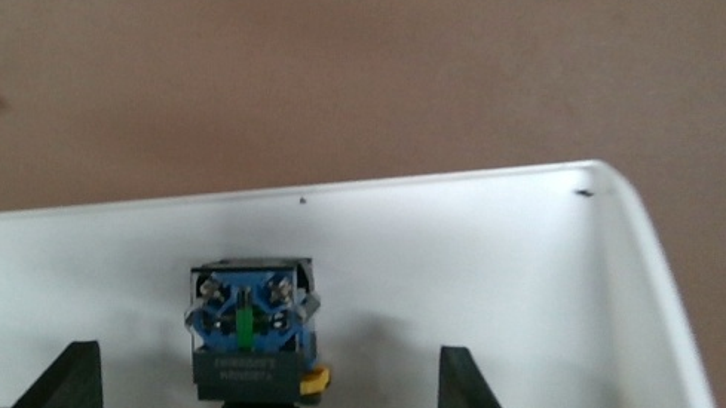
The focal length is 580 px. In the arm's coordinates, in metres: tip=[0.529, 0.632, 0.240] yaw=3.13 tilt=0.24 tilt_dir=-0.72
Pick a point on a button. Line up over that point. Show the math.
Button: at (254, 362)
Where the gripper would land: (279, 350)
Gap right in the picture ≈ -0.008 m
Gap up in the picture ≈ -0.004 m
Picture right, in the arm's axes = (cos(yaw), sin(yaw)) = (cos(3.13), sin(3.13)) = (-1.000, 0.012)
Picture up, in the arm's axes = (-sin(yaw), cos(yaw)) = (-0.012, -1.000)
Move = gap right × picture right + gap up × picture up = -0.008 × (-1.000, 0.012) + (-0.004) × (-0.012, -1.000) = (0.008, 0.004) m
Goal = tip + move = (0.529, 0.632) + (0.008, 0.004) = (0.537, 0.636) m
Length of the move = √(0.008² + 0.004²) = 0.009 m
Lined up before the move (within 0.02 m)? 0.009 < 0.02, so yes
